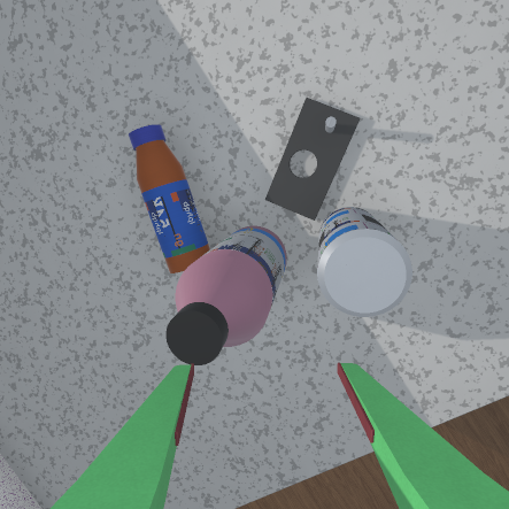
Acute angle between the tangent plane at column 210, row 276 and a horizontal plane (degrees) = 63
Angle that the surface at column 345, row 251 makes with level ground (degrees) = 1
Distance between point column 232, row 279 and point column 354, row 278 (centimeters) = 7
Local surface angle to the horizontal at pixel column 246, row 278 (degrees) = 63
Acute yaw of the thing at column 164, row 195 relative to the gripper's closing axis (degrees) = 72
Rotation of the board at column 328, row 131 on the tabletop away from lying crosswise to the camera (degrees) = 68
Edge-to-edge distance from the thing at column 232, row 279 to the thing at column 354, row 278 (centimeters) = 3
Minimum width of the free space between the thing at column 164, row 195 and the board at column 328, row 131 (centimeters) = 6
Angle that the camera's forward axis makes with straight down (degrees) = 16
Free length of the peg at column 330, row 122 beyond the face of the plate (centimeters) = 4
